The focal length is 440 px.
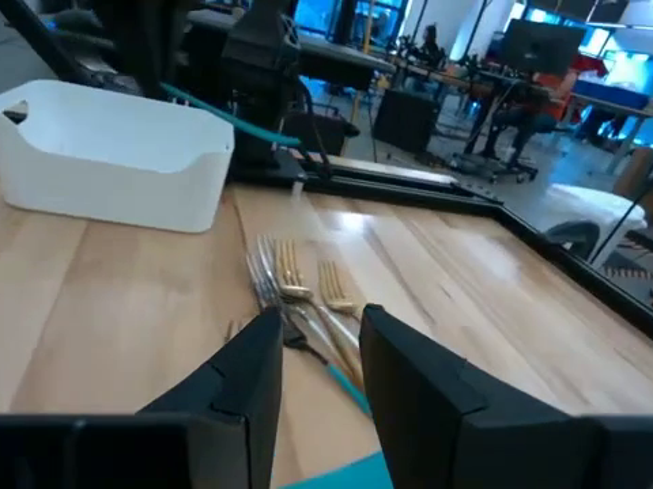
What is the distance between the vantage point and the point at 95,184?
0.344 meters

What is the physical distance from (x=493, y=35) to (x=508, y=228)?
170.14 inches

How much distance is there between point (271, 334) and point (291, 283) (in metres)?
0.270

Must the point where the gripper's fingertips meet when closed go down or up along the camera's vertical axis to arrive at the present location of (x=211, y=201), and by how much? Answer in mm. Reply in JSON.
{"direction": "up", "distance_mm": 57}

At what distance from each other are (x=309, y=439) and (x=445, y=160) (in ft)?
13.933

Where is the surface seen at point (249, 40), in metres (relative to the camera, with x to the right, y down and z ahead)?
(-0.081, -0.214, 0.456)

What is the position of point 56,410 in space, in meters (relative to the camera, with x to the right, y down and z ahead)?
(-0.132, 0.081, 0.202)

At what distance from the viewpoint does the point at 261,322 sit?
93 mm

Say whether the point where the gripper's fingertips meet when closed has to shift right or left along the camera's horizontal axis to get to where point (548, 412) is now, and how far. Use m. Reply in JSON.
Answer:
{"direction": "right", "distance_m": 0.030}

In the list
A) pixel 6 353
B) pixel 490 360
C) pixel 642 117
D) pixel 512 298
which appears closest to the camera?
pixel 6 353

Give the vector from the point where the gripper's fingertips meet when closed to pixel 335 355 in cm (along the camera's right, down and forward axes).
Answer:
(0.5, 5.5, 19.0)

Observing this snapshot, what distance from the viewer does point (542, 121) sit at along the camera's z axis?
4.220m

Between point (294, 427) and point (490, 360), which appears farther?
point (490, 360)

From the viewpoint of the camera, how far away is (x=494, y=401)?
6.5 centimetres

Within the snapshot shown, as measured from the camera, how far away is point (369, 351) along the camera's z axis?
0.319ft

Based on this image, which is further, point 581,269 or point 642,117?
point 642,117

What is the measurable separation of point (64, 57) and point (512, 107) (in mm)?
4263

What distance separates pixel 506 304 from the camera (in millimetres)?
438

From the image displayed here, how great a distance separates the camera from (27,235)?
1.043ft

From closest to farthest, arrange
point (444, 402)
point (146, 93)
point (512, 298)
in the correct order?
point (444, 402) < point (146, 93) < point (512, 298)

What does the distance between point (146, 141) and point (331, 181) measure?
0.231 meters

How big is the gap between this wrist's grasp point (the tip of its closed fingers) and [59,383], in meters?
0.182

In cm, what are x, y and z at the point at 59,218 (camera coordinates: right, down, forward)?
(-22.5, -2.2, 35.1)

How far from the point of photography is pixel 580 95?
4.445 metres

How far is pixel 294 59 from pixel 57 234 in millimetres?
300

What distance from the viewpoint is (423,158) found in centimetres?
415.7

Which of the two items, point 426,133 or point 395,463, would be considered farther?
point 426,133
